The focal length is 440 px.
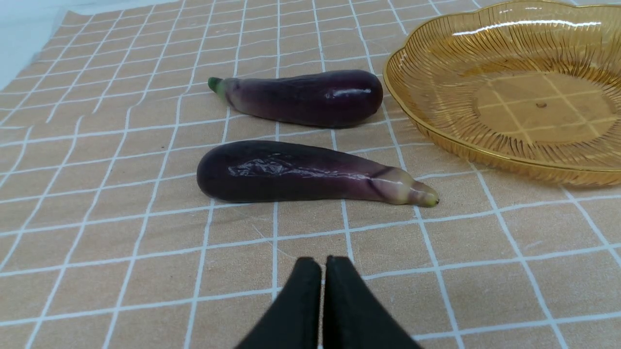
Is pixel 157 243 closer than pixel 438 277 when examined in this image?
No

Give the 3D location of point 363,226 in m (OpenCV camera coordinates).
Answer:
(0.033, 0.031, 0.287)

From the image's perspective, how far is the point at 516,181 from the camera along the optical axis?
11.65 inches

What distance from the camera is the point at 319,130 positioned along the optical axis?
0.372m

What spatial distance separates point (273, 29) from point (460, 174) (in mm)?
334

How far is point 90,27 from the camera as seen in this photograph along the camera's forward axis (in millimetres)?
629

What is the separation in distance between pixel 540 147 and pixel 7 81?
0.582m

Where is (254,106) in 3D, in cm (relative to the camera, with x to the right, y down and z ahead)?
(-5.1, -6.5, 38.8)

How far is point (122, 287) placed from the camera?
276 mm

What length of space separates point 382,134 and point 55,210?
0.263 m

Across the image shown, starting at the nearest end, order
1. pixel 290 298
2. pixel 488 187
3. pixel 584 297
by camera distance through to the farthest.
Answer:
pixel 290 298, pixel 584 297, pixel 488 187

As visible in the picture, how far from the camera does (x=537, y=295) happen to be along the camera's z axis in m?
0.235

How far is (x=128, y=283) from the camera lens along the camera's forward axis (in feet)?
0.910

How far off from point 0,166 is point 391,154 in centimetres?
34.7

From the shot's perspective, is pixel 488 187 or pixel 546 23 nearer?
pixel 488 187

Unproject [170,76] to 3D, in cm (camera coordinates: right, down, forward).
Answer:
(-15.7, -11.5, 48.6)

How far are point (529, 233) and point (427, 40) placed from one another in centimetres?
21.7

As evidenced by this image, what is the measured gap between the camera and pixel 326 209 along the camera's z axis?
30.2cm

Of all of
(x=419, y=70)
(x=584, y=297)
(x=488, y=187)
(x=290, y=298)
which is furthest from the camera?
(x=419, y=70)

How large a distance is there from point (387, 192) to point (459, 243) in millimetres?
54

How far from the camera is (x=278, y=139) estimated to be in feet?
1.215

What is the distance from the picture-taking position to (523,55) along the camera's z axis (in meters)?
0.406
